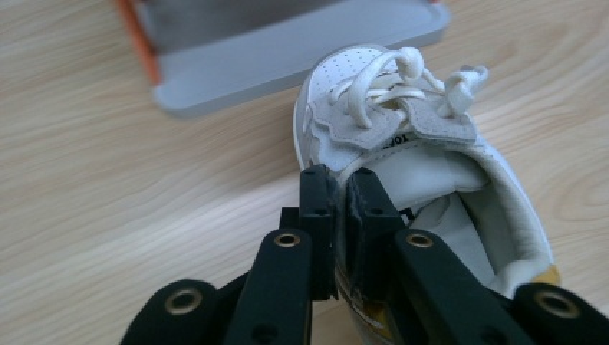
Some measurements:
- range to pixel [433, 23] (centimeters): 24.9
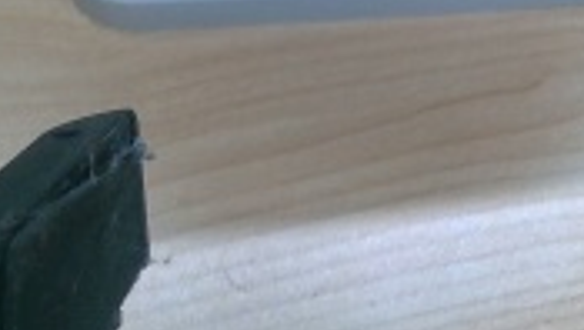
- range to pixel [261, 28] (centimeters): 23.5
